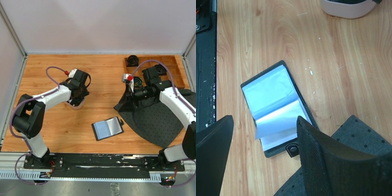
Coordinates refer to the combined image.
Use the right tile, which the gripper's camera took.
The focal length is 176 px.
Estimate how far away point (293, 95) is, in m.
0.316
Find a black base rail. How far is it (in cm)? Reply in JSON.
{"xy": [196, 61], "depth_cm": 43.7}
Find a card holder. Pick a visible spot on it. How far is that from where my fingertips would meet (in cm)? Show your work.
Where the fingertips would meet: pixel (262, 120), depth ≈ 14.9 cm
Card holder: pixel (276, 102), depth ≈ 32.5 cm
Forward = object depth - fingertip depth = 32.5 - 14.9 = 17.6 cm
Right of the fingertips ≈ 1.8 cm
Down from the fingertips ≈ -1.0 cm
Straight-line distance = √(forward² + right² + down²) = √(17.6² + 1.8² + (-1.0)²) = 17.7 cm
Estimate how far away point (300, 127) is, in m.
0.125
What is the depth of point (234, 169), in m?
0.335
